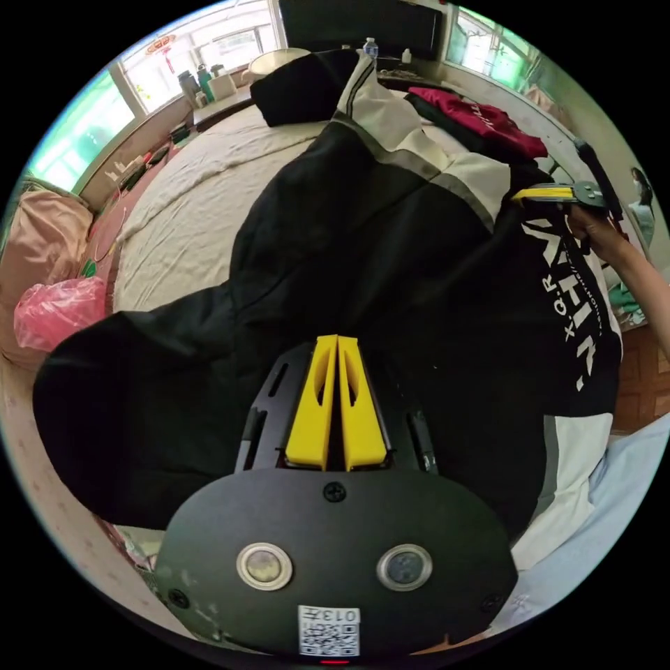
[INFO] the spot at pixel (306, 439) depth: 7cm
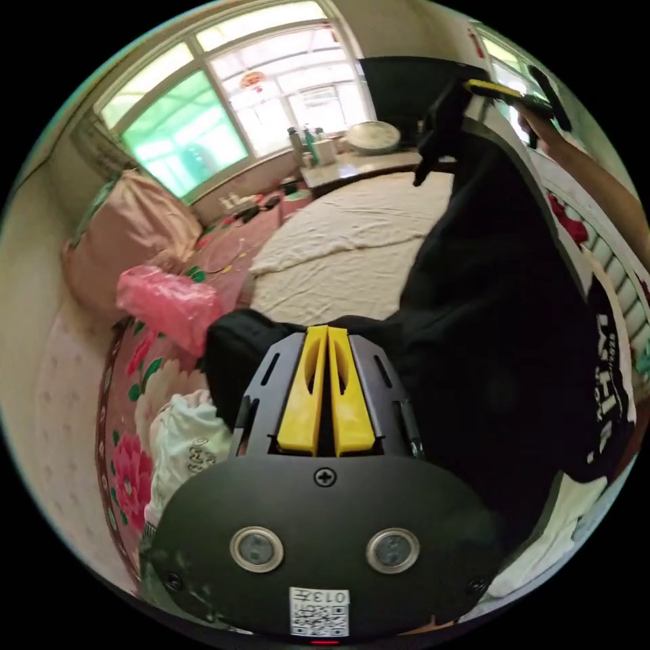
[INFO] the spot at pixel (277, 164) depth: 98cm
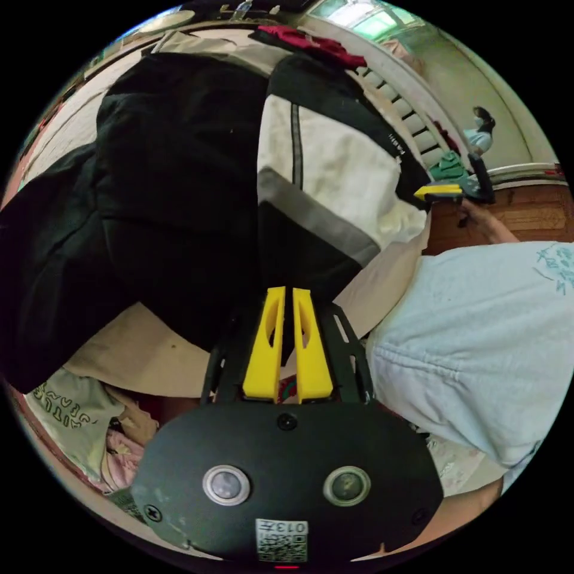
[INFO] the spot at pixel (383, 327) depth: 25cm
